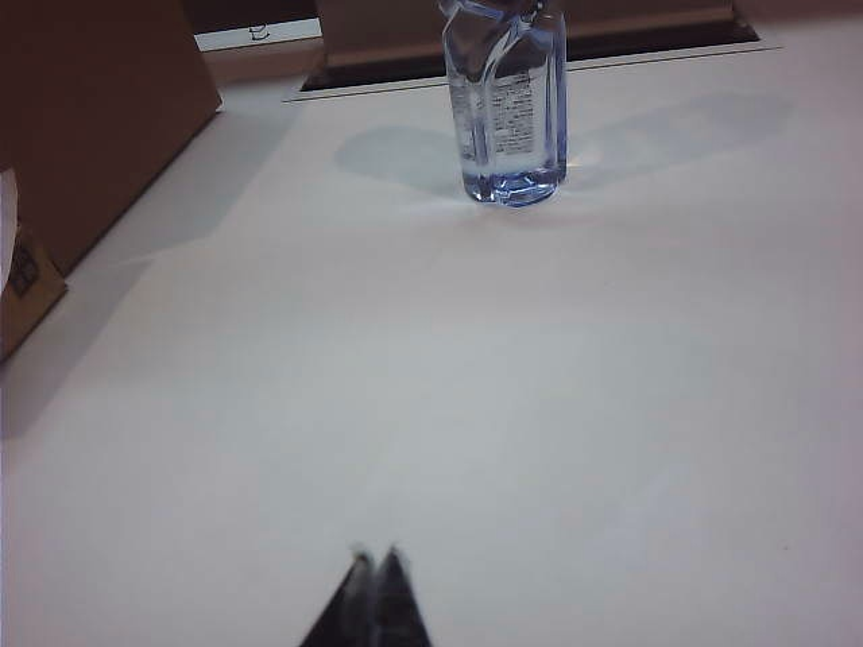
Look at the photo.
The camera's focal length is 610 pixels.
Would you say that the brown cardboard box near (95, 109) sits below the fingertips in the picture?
no
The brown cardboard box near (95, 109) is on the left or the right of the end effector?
left
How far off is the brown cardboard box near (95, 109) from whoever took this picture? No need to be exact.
393mm
